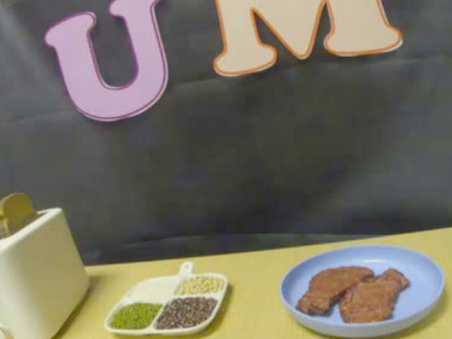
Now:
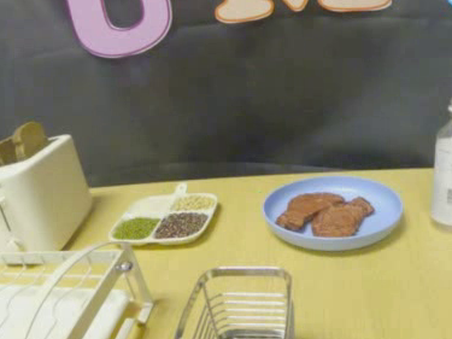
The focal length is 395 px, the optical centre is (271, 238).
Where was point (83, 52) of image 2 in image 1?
[77, 114]
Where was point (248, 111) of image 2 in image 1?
[257, 174]
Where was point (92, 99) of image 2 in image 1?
[87, 166]
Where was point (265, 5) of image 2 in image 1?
[268, 53]
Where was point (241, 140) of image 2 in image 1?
[251, 207]
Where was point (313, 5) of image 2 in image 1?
[320, 50]
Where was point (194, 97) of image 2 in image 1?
[197, 161]
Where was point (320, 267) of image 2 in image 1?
out of view
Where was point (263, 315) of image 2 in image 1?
out of view
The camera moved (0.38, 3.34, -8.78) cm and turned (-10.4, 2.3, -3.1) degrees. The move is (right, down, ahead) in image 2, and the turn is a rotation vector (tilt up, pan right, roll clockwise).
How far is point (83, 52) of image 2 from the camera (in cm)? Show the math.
In image 1: (77, 114)
Lens distortion: too large to triangulate
Depth by eye ≈ 77.9 cm
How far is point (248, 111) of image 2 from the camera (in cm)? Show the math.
In image 1: (257, 174)
Lens distortion: too large to triangulate
Depth by eye ≈ 84.0 cm
